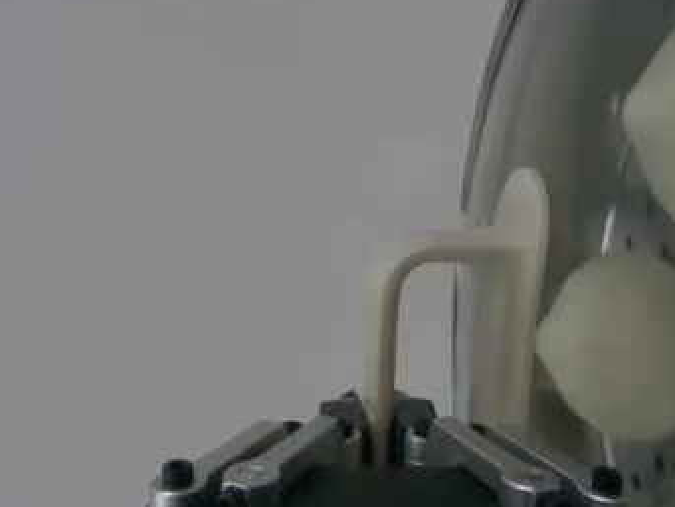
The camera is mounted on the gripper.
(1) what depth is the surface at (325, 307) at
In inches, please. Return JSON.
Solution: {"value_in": 20.7}
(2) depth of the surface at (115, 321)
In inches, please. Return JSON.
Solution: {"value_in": 20.2}
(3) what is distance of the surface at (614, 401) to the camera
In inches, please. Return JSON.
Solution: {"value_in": 9.5}
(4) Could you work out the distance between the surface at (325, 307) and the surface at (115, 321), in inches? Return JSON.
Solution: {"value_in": 6.5}
